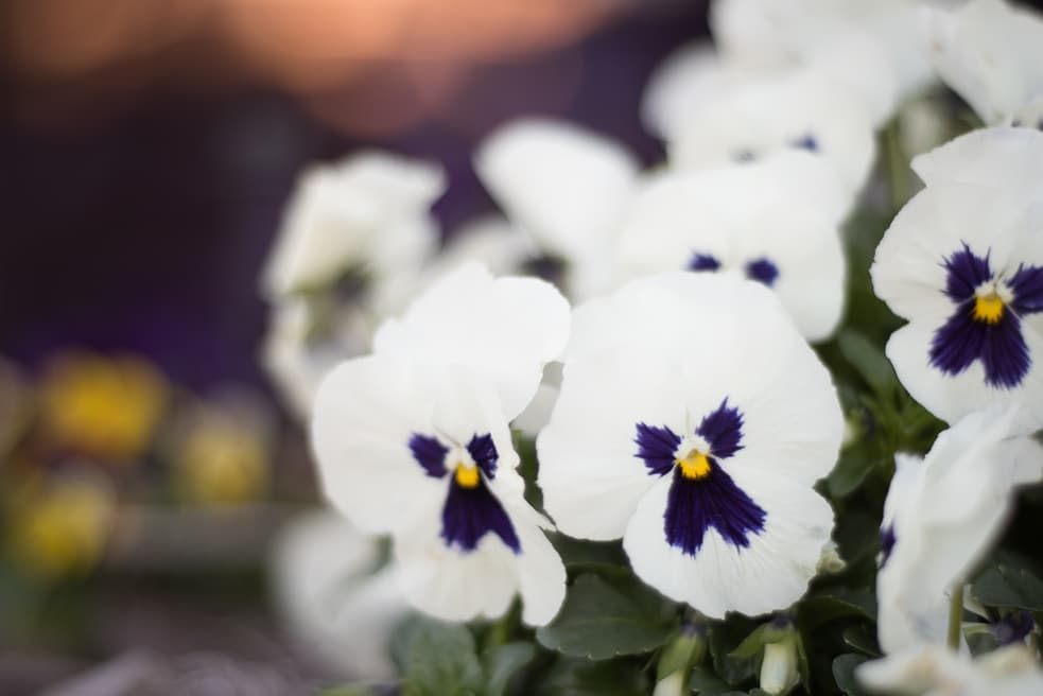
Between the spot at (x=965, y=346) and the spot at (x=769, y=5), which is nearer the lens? The spot at (x=965, y=346)
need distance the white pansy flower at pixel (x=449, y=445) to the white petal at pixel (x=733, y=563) 53mm
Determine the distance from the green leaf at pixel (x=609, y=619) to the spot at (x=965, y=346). 76mm
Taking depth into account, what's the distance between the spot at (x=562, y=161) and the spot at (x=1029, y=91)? 105mm
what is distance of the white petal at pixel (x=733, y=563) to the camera 261mm
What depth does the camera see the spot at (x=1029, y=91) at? 298mm
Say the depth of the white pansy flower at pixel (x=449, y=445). 277mm
